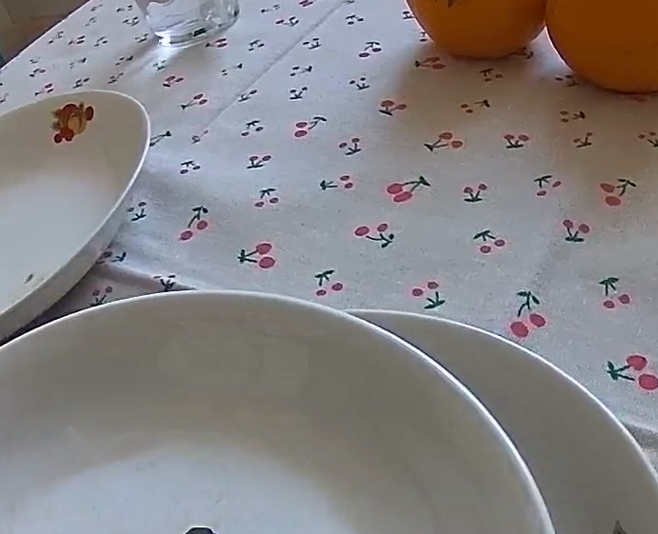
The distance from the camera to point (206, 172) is 332 millimeters.
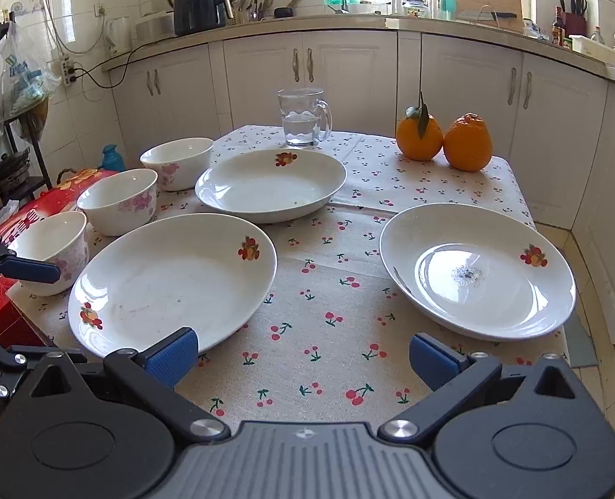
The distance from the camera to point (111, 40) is 1325 millimeters.
